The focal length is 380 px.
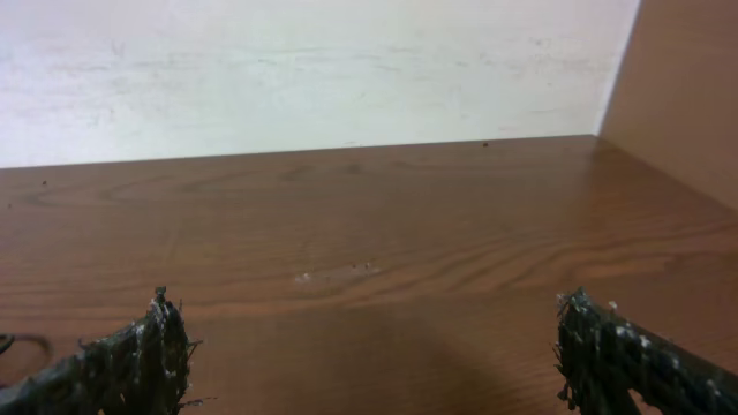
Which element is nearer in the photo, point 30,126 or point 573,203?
point 573,203

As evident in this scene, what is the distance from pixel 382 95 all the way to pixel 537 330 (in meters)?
0.404

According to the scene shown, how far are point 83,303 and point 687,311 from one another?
0.520 meters

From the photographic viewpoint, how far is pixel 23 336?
0.979ft

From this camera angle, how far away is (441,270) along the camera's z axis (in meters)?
0.356

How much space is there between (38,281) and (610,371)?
1.495 feet

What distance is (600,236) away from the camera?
1.308 ft

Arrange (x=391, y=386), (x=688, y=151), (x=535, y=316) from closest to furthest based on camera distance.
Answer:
1. (x=391, y=386)
2. (x=535, y=316)
3. (x=688, y=151)

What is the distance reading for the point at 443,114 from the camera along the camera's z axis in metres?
0.604

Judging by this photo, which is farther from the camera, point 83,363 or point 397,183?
point 397,183

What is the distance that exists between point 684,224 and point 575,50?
31.3 cm

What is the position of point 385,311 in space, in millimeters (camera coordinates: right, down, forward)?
(17, 89, 314)

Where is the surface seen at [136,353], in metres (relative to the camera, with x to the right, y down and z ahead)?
(-0.048, 0.031, 0.078)

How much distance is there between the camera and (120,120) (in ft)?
1.770

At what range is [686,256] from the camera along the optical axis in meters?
0.370

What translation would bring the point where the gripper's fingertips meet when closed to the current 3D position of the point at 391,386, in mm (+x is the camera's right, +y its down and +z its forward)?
(18, 90, 163)

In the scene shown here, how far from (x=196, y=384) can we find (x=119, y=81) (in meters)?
0.449

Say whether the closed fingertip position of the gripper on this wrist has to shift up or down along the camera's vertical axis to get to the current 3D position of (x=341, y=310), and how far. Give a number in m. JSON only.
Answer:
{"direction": "down", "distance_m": 0.054}

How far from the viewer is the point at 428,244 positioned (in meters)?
0.390

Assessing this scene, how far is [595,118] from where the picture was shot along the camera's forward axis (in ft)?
2.119

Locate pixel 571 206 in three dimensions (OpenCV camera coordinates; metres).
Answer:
(0.249, 0.001, 0.451)

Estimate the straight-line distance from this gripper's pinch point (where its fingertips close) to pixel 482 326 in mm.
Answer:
234

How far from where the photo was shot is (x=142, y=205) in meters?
0.465

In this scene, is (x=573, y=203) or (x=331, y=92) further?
(x=331, y=92)

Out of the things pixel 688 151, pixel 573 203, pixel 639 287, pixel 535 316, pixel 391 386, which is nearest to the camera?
pixel 391 386

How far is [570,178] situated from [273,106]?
17.17 inches

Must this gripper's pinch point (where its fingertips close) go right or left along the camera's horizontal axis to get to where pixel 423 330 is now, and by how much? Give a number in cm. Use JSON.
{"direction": "right", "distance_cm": 4.6}
